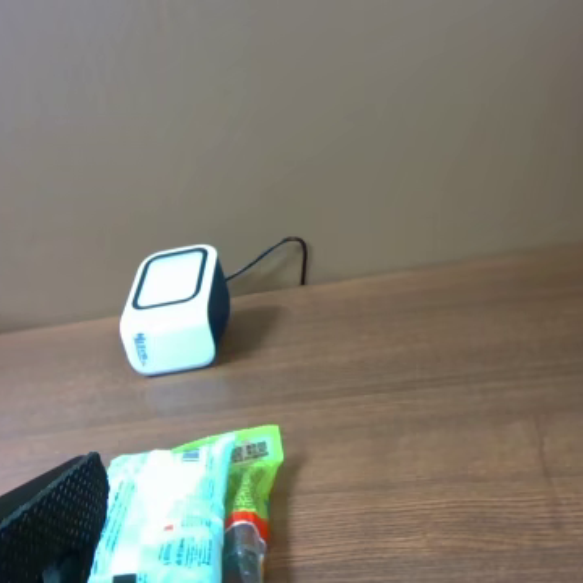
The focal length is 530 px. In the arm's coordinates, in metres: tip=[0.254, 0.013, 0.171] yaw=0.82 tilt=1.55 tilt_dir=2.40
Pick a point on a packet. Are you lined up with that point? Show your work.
Packet: pixel (258, 455)
Going straight down, the gripper lands: below the image
Gap right in the image ≈ -0.099 m
Gap up in the image ≈ 0.193 m
Image right, in the arm's axes = (cos(yaw), sin(yaw)) = (cos(0.82), sin(0.82)) = (0.682, 0.731)
Image up, in the arm's axes = (-sin(yaw), cos(yaw)) = (-0.731, 0.682)
Move = gap right · image right + gap up · image up = -0.099 · (0.682, 0.731) + 0.193 · (-0.731, 0.682) = (-0.209, 0.059) m
Goal = tip + move = (0.254, 0.013) + (-0.209, 0.059) = (0.045, 0.072) m
Distance to move = √((-0.209)² + 0.059²) = 0.217 m
Lined up (within 0.02 m)? 0.217 ≥ 0.02, so no
